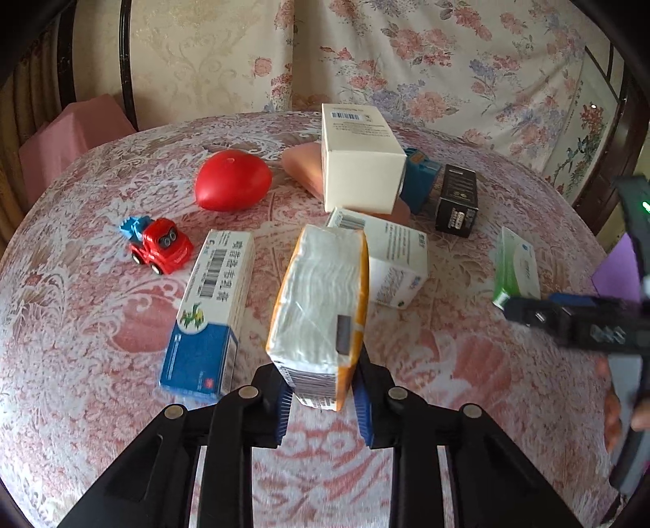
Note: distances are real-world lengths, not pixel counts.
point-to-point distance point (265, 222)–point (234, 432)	0.175 m
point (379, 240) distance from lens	0.147 m
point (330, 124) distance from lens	0.151 m
